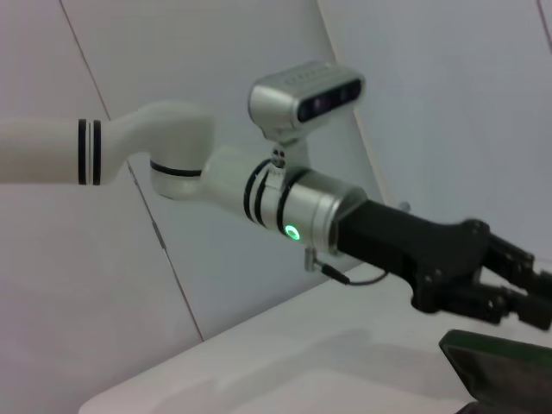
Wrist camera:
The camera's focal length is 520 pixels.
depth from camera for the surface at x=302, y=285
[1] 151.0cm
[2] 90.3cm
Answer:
2
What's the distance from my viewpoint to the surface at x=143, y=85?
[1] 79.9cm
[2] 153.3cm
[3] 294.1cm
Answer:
1
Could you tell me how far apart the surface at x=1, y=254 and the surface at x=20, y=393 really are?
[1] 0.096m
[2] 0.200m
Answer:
2
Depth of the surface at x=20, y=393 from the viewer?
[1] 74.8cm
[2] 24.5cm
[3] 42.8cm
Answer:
1
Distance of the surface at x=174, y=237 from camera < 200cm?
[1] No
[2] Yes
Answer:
2
